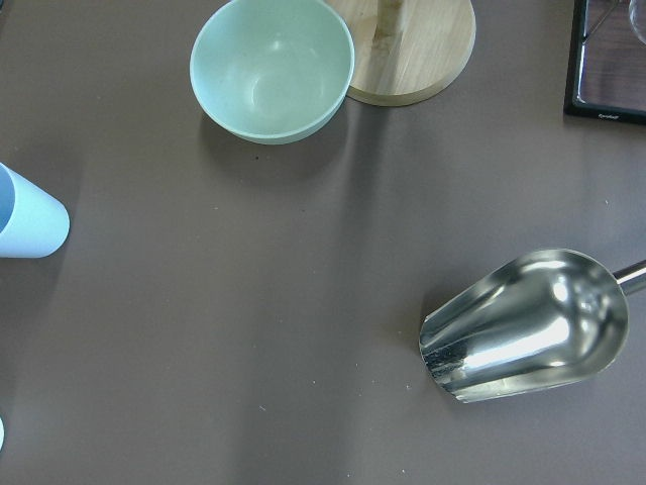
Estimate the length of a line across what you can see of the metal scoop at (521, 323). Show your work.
Physical span ≈ 15.3 cm
Edges: (418, 344), (626, 303)
Apparent span = sqrt((626 - 418)^2 + (344 - 303)^2) = 212 px
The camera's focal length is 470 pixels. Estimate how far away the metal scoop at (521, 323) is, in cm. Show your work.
Depth = focal length * physical span / apparent span = 470 * 15.3 / 212 = 33.9 cm
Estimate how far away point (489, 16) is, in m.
0.432
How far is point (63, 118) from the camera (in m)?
0.447
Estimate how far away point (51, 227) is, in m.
0.399
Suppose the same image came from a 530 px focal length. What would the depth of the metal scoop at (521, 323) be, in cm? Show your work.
Depth = focal length * physical span / apparent span = 530 * 15.3 / 212 = 38.2 cm
